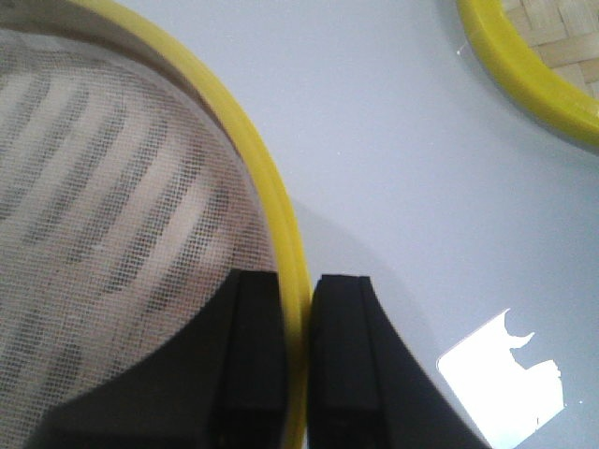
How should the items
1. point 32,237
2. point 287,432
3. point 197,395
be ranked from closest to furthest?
point 197,395 < point 287,432 < point 32,237

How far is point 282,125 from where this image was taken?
0.846 feet

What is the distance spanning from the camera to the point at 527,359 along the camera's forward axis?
0.759ft

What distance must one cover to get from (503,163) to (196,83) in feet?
0.626

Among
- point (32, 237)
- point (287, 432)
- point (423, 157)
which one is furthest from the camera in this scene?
point (423, 157)

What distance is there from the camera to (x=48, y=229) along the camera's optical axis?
5.98 inches

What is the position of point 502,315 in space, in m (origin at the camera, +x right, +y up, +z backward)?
(0.103, -0.057, -0.236)

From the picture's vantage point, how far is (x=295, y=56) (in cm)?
26.8

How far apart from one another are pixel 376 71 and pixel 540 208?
11.7 cm

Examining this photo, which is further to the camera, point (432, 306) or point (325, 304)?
point (432, 306)

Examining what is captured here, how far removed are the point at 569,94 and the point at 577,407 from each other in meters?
0.159

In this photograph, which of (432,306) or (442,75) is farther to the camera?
(442,75)

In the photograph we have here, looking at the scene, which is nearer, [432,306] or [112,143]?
[112,143]

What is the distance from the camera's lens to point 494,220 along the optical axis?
0.811 feet

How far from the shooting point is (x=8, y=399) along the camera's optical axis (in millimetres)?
140

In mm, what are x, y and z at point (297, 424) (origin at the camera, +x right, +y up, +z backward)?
(-1, -47, -99)

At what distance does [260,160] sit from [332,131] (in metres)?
0.148

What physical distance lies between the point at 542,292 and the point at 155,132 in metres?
0.205

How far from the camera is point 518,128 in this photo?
0.259 m

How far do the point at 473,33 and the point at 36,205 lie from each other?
232mm

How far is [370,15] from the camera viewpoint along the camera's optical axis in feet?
0.901

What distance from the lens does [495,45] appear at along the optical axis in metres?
0.250

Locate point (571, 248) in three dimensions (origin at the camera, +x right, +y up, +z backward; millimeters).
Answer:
(143, -24, -245)
